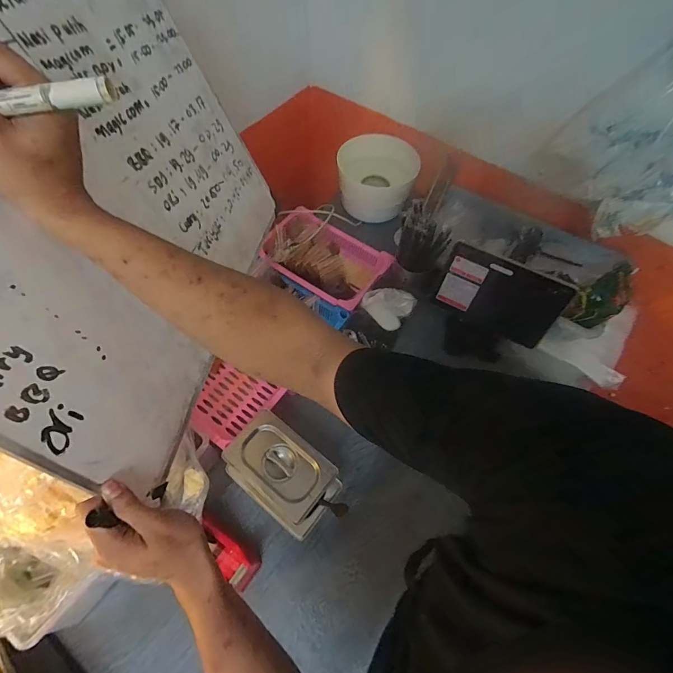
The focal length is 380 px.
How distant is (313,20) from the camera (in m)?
1.03

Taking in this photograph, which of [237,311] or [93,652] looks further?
[93,652]

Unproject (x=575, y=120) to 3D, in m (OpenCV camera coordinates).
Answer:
(0.471, -0.425, 0.744)

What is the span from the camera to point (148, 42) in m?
0.49

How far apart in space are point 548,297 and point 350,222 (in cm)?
54.8

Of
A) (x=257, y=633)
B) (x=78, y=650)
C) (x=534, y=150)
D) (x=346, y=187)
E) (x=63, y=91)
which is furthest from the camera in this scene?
(x=346, y=187)

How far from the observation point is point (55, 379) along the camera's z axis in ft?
1.00

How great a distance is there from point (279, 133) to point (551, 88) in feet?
2.68

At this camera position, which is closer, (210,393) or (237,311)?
(237,311)

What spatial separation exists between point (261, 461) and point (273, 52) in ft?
3.82

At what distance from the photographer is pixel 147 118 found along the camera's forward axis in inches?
18.24

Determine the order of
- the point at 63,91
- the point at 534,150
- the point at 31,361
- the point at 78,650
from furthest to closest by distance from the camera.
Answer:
the point at 534,150, the point at 78,650, the point at 31,361, the point at 63,91

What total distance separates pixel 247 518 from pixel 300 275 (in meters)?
0.53

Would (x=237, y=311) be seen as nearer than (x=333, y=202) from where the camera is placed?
Yes

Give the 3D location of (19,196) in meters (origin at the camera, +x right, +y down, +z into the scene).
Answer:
(-0.228, -0.100, 0.271)

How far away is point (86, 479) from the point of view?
309mm

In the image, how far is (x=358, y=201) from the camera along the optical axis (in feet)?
3.42

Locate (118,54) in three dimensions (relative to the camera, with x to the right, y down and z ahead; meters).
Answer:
(-0.252, -0.326, 0.438)

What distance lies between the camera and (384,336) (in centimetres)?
89.3

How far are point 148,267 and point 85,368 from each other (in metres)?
0.11

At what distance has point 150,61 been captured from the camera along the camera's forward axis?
1.582 feet

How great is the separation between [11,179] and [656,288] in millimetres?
1166

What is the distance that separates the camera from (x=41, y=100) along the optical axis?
24.8cm
